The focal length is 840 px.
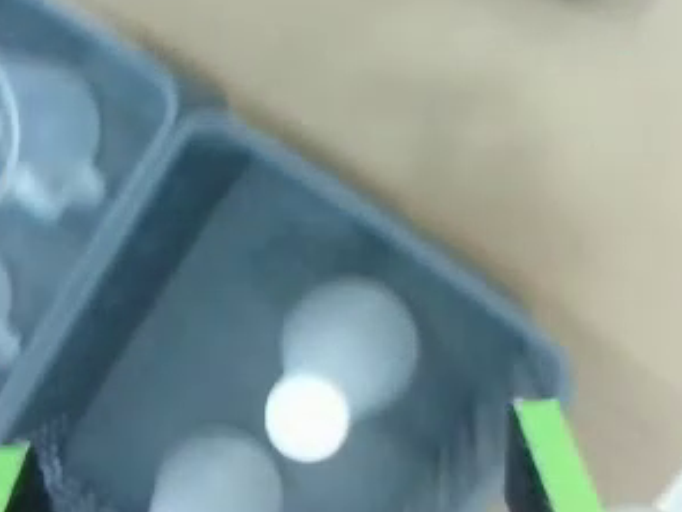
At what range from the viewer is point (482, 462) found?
16.22 inches

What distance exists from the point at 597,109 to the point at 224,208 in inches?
9.30

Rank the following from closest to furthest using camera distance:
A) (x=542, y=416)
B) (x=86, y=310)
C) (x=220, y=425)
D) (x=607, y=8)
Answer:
(x=542, y=416) → (x=86, y=310) → (x=607, y=8) → (x=220, y=425)

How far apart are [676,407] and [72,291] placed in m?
0.367

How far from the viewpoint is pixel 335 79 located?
502 mm

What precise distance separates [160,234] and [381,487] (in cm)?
21.7

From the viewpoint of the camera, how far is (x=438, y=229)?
50.5 cm

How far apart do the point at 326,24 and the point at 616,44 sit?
177mm

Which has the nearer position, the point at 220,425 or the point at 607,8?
the point at 607,8

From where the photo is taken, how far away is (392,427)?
51.7 centimetres

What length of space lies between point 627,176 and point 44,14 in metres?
0.386

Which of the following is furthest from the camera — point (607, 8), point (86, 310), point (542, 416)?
point (607, 8)

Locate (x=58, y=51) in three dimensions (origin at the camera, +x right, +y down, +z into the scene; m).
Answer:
(-0.185, -0.135, 0.520)

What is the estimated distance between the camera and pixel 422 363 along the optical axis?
1.671ft

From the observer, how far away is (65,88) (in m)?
0.478

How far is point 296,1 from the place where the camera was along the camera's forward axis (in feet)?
1.635

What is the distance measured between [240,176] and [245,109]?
42mm

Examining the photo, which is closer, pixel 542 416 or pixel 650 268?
pixel 542 416

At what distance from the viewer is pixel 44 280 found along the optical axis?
541mm

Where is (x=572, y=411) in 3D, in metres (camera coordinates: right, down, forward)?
(0.146, 0.097, 0.506)

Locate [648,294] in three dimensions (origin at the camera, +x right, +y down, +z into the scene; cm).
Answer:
(18.8, 2.4, 48.9)

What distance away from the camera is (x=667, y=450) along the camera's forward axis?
0.500 metres
